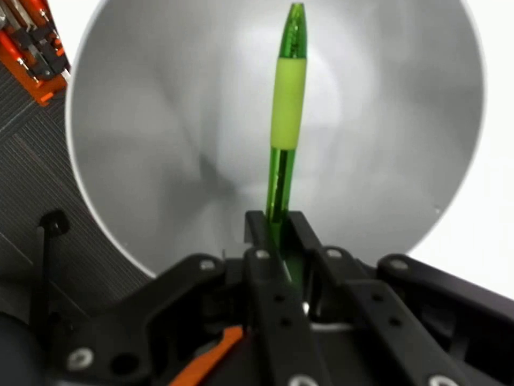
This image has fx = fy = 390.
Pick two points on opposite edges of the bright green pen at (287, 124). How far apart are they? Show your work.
Physical span ≈ 1.1 cm
Edges: (271, 123), (300, 125)
Span in the image = √((300 − 271)² + (125 − 123)²) = 29 px
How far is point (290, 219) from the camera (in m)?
0.16
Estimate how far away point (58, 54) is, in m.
0.89
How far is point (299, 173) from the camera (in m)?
0.25
